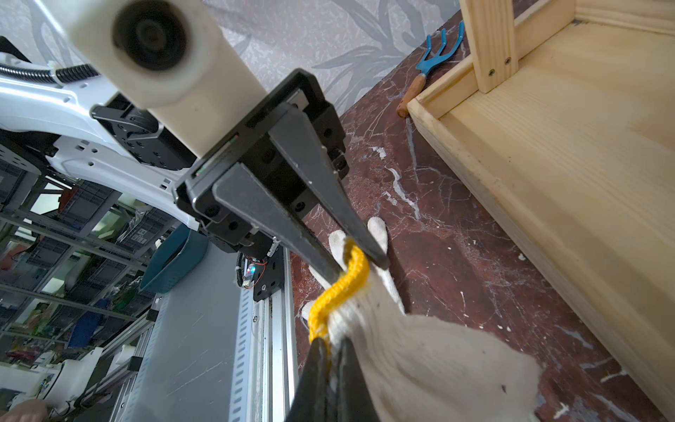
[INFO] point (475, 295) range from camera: 9.1in
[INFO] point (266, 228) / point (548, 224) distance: 10.1in
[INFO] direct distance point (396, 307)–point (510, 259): 7.7in
